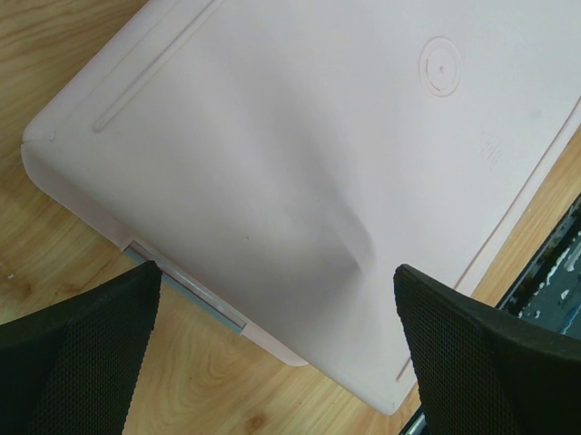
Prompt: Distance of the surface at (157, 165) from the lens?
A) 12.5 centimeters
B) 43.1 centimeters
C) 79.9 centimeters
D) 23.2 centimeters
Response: A

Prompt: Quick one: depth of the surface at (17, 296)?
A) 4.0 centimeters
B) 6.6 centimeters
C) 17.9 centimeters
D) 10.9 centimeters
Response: C

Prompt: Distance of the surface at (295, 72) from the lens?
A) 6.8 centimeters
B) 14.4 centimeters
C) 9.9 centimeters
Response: B

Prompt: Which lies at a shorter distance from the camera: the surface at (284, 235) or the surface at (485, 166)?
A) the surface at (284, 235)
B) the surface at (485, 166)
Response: A

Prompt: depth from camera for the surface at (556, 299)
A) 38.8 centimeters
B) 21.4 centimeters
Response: A

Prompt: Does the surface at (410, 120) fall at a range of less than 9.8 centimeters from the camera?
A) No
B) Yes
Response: A

